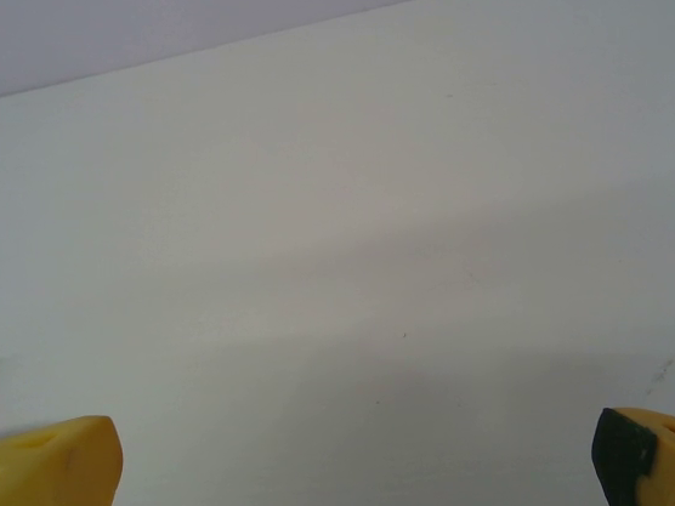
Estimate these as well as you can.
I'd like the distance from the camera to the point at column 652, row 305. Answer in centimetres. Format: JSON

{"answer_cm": 16}

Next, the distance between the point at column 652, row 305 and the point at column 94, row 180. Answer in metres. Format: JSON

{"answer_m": 0.31}

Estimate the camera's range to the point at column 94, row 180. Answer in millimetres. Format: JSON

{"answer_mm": 304}

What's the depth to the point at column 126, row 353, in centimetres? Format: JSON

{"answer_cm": 20}

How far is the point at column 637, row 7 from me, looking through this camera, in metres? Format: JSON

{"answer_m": 0.30}

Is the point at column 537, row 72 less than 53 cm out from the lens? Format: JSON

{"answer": true}

